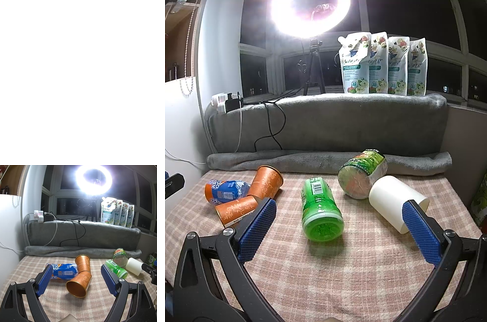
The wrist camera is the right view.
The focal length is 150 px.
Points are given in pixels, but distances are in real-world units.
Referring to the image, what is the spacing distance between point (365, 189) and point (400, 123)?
20.1 cm

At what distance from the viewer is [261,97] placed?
0.971 m

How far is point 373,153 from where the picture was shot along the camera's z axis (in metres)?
0.321

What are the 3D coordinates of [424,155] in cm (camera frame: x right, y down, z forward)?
(27.8, -1.4, 36.9)

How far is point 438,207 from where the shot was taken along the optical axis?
9.61 inches

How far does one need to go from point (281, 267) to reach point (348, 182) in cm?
20.1

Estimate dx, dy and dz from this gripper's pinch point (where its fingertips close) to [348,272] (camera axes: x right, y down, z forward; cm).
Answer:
(1.7, 12.6, 4.2)

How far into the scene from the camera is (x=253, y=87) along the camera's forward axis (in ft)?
2.990

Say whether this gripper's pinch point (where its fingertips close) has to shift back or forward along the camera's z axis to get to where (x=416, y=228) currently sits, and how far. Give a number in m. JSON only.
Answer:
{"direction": "back", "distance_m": 0.052}

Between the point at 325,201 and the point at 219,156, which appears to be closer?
the point at 325,201

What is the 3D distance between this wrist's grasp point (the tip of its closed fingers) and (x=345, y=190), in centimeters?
18.5

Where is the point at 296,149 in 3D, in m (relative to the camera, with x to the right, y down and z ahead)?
(-0.085, -0.034, 0.439)

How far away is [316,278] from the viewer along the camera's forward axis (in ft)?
0.551

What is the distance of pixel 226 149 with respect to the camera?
1.632 feet

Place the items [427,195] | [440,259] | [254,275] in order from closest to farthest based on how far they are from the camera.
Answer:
[440,259] → [254,275] → [427,195]

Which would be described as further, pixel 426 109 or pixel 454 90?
pixel 454 90

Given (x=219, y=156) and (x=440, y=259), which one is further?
(x=219, y=156)

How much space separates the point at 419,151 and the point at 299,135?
0.341 meters

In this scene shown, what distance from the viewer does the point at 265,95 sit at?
0.996 m

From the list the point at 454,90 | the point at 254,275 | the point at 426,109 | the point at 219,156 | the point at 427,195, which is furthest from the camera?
the point at 454,90

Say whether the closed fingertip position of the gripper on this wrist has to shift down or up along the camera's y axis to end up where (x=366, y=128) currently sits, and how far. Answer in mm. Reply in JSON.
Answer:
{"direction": "up", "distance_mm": 116}

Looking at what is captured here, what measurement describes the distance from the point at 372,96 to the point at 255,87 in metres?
0.935

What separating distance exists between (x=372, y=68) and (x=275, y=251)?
0.527 meters

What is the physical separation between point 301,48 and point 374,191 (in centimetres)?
110.4

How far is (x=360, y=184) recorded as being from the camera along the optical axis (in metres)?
0.282

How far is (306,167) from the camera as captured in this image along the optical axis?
406 mm

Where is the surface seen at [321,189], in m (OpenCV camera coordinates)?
(-0.008, 0.050, 0.268)
